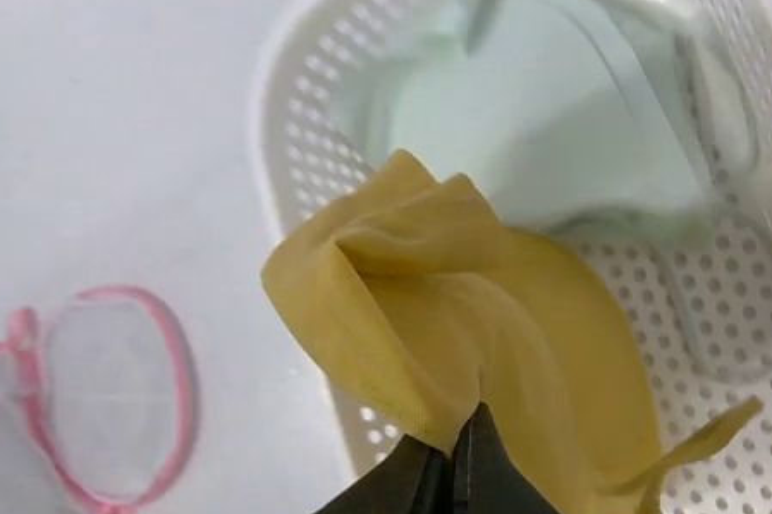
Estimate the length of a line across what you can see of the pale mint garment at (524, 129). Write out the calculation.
Physical span ≈ 13.7 cm
Edge pixels: (426, 15), (609, 228)
Span in pixels = √((609 − 426)² + (228 − 15)²) = 281 px
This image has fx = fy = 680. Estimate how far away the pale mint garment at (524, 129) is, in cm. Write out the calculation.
Distance = focal length × physical span / span in pixels = 680 × 13.7 / 281 = 33.2 cm
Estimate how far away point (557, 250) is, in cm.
34.0
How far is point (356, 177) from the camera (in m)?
0.38
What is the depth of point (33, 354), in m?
0.52
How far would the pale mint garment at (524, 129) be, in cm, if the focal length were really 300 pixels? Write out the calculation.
Distance = focal length × physical span / span in pixels = 300 × 13.7 / 281 = 14.6 cm
